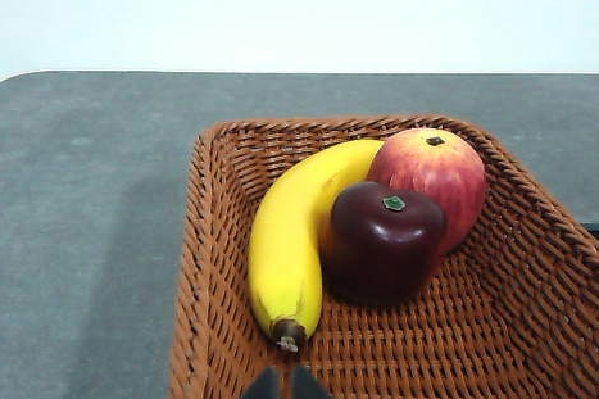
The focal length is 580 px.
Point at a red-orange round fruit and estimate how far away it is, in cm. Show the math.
Position in the image: (435, 173)
Endpoints: (392, 136), (476, 219)
Size in the image = √((476 - 392)² + (219 - 136)²) = 118 px
Physical size ≈ 6.7 cm
Depth = focal length × physical size / size in the image = 580 × 6.7 / 118 = 32.9 cm
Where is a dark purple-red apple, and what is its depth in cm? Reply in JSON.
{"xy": [384, 244], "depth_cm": 27.4}
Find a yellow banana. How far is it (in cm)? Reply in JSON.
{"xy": [289, 244], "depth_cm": 28.9}
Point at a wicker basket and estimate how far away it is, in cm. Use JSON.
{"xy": [532, 359], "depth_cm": 27.5}
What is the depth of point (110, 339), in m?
0.301
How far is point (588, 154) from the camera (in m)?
0.509
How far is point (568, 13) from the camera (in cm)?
67.7
